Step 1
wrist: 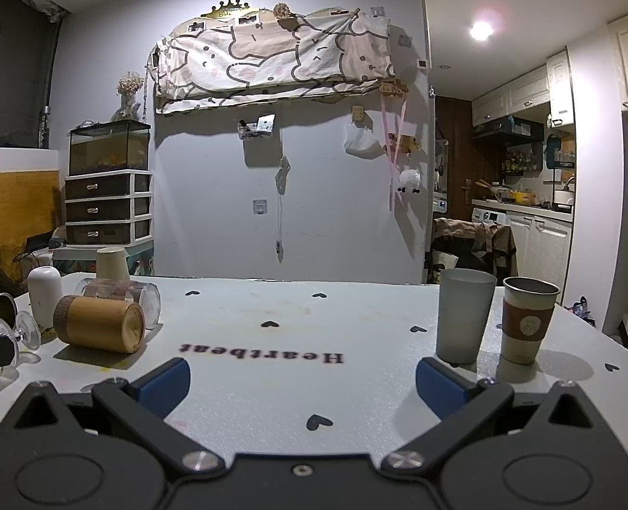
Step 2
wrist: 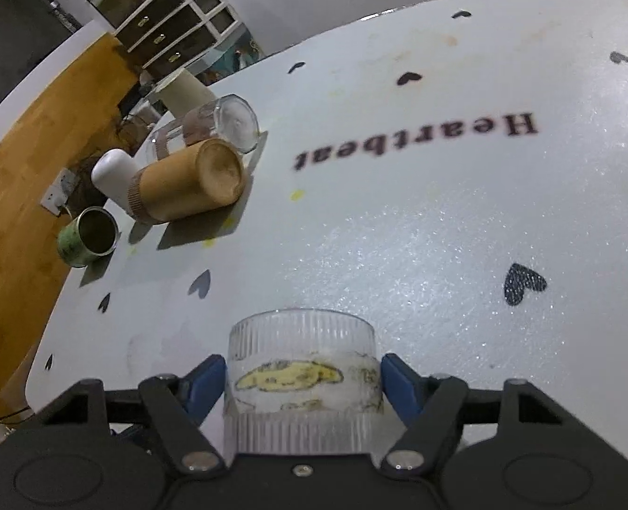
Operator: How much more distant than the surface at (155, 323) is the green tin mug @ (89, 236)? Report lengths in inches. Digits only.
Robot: 5.5
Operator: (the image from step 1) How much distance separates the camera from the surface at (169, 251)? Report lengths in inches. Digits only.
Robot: 54.5
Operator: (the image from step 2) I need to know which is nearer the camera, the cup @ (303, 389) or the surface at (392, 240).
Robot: cup @ (303, 389)
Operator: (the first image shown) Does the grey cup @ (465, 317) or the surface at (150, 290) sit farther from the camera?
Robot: surface at (150, 290)
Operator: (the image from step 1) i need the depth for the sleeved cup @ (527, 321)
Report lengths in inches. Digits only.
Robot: 14.8
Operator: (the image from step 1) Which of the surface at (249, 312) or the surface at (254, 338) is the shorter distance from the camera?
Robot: surface at (254, 338)
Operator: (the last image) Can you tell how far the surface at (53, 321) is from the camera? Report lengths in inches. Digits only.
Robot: 18.8
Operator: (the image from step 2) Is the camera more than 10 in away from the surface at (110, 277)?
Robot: Yes.
